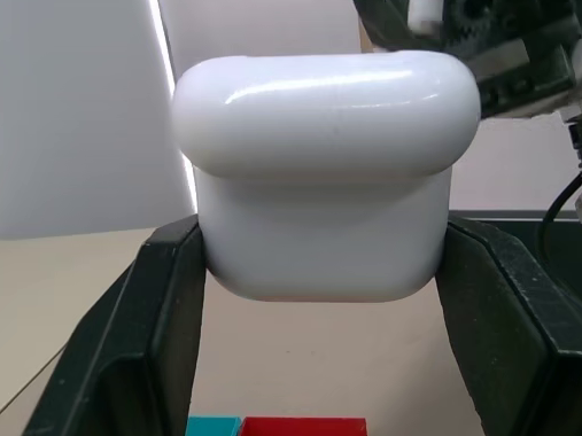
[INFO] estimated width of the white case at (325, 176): 4.6cm
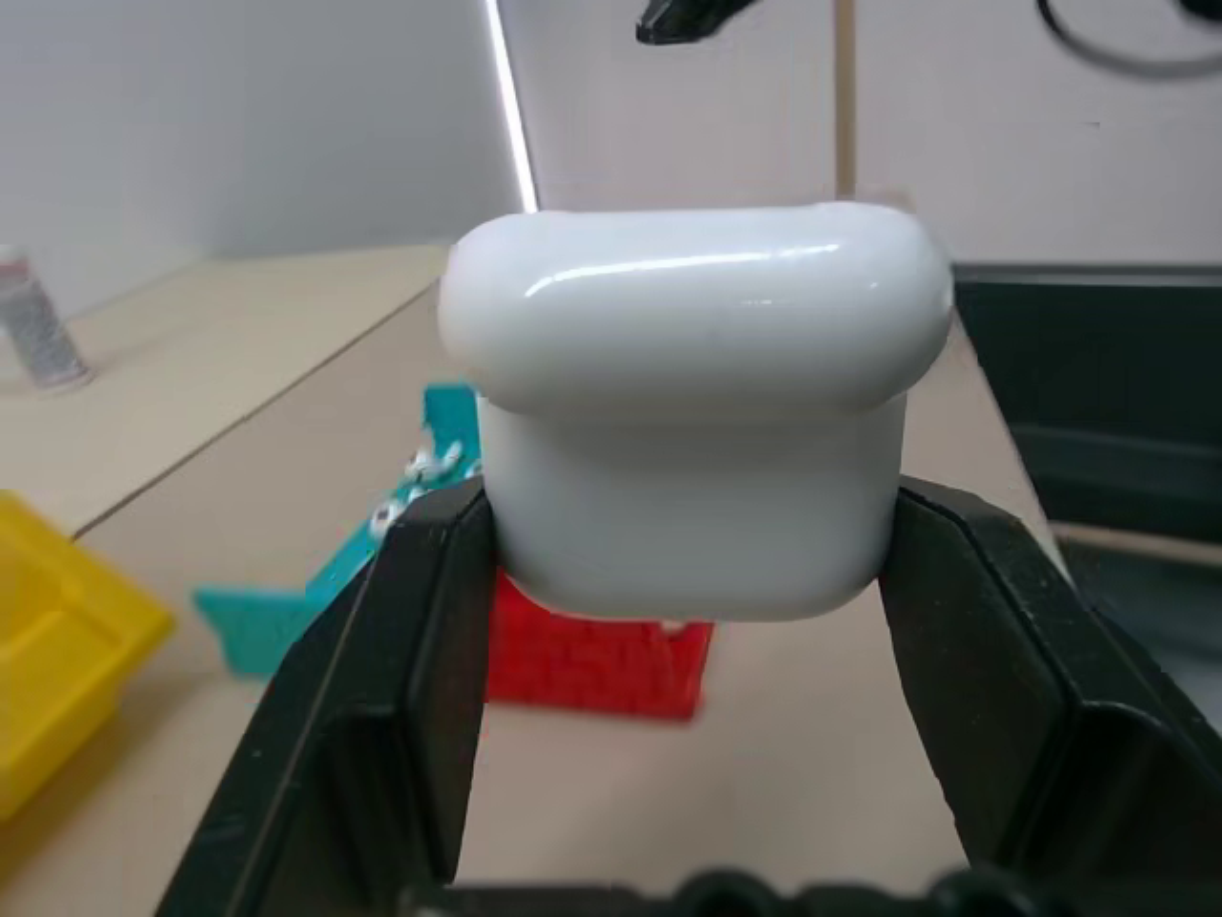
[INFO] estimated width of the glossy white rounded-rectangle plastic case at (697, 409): 4.7cm
